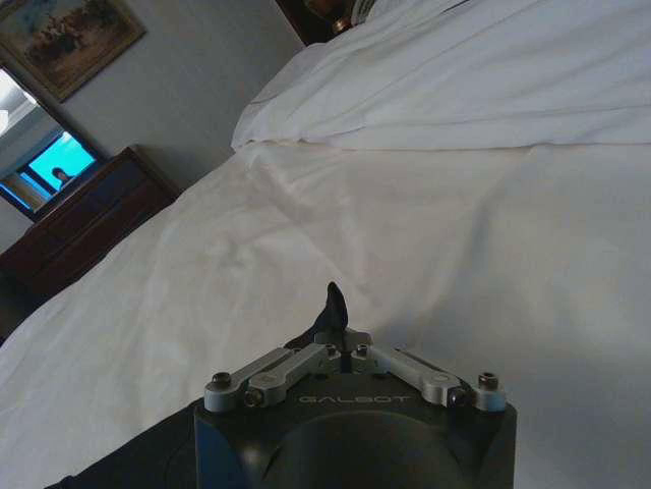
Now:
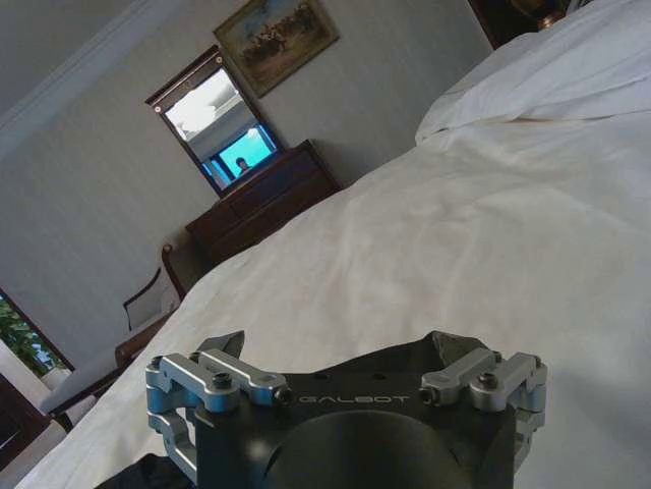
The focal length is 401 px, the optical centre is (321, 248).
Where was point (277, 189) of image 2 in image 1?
[103, 205]
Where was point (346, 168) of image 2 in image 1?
[180, 173]
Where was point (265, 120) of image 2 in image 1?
[74, 128]
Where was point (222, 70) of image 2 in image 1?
[3, 71]
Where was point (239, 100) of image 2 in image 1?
[35, 105]
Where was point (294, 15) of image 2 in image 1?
[86, 7]
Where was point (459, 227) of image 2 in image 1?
[237, 273]
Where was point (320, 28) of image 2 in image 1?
[122, 21]
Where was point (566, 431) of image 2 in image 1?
out of view
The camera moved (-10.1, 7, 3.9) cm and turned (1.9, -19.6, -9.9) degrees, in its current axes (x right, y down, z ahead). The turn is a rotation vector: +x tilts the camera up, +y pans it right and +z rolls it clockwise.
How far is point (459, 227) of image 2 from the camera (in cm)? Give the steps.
Same point in image 1: (237, 273)
Lens distortion: small
Corrected for the turn = (237, 273) rotated by (-1.9, 19.6, 9.9) degrees = (371, 283)
Shift in x = 371 - 459 = -88 px
Pixels from centre = 371 - 321 = 50 px
Depth = (focal length * move right - pixels from centre * move ahead) / shift = (401 * (-10.1) - 50 * 3.9) / (-88) = (-4050.1 - 195) / (-88) = -4245.1 / (-88) = 48.2 cm
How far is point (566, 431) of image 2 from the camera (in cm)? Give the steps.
Same point in image 1: out of view, so can't triangulate
Estimated depth ≈ 20.6 cm
